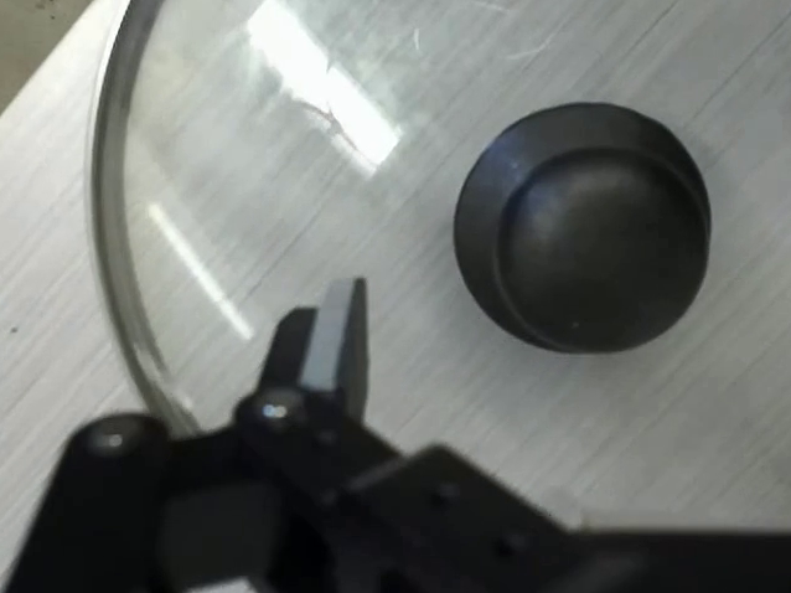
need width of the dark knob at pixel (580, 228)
Approximately 5 centimeters

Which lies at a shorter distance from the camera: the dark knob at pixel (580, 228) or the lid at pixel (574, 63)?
The dark knob

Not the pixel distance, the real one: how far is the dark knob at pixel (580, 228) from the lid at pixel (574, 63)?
Approximately 7 centimeters

